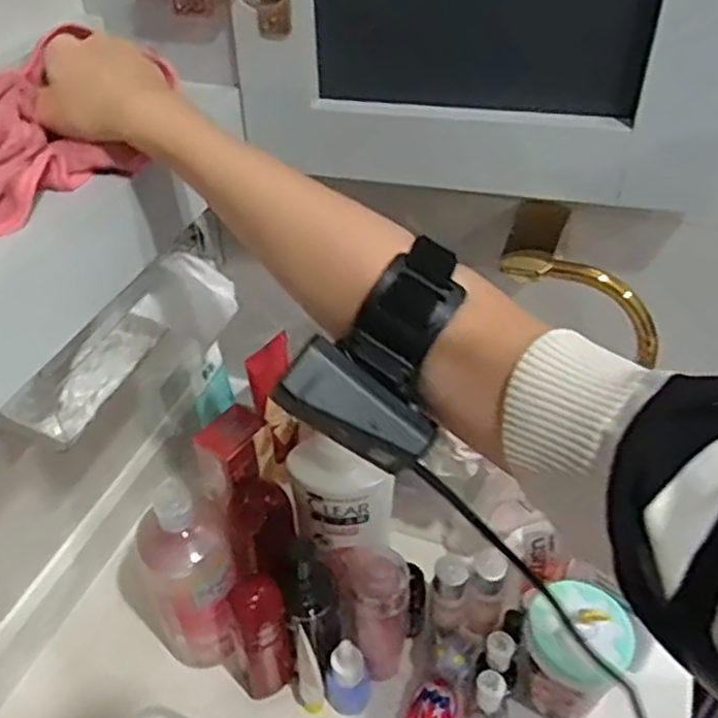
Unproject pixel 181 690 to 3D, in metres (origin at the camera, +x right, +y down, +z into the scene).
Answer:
(-0.148, 0.271, 0.603)

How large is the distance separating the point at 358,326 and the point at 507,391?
0.239ft

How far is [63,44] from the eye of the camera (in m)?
0.38

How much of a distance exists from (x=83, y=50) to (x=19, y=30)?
7.4 cm

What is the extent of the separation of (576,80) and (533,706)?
0.46 m

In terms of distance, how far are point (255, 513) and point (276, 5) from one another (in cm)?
35.0

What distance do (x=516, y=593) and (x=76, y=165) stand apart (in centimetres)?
45.4

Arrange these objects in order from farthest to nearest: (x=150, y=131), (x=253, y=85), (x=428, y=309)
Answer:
1. (x=253, y=85)
2. (x=150, y=131)
3. (x=428, y=309)

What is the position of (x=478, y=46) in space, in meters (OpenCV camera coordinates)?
(0.086, -0.229, 0.528)

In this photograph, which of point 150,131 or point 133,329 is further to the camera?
point 133,329

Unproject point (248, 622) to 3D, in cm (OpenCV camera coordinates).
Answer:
(-8.1, 18.6, 52.4)

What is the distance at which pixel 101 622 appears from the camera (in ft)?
2.04

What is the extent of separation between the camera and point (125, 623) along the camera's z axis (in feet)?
2.06

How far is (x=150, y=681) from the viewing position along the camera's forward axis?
60.6cm

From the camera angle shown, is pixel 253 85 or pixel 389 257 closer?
pixel 389 257

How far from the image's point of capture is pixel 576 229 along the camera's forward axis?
51.5 centimetres

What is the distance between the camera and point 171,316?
1.680 ft

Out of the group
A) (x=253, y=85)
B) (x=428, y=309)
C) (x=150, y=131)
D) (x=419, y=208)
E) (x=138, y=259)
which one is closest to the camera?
(x=428, y=309)

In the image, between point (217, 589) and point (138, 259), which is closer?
point (138, 259)

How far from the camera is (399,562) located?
1.795ft

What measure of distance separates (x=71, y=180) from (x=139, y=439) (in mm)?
360

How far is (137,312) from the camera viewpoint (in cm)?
47.1

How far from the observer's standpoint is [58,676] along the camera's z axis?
0.59 metres
